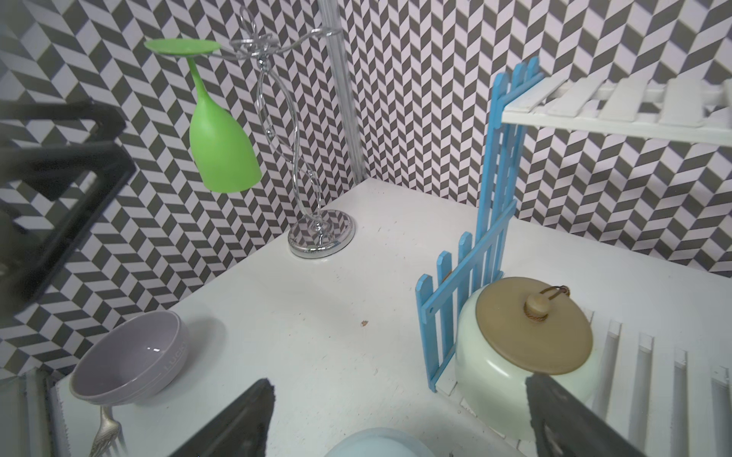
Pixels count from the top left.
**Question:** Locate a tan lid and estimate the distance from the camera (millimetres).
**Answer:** (x=526, y=340), 228 millimeters

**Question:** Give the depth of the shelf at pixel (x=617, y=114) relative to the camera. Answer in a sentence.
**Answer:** The z-distance from the camera to the shelf at pixel (x=617, y=114) is 167 millimeters.

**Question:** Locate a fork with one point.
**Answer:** (x=104, y=432)

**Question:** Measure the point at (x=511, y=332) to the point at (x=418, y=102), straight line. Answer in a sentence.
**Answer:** As the crow flies, the point at (x=511, y=332) to the point at (x=418, y=102) is 497 millimeters.

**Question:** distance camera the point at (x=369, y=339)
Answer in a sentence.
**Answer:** By my estimate, the point at (x=369, y=339) is 378 millimeters from the camera.

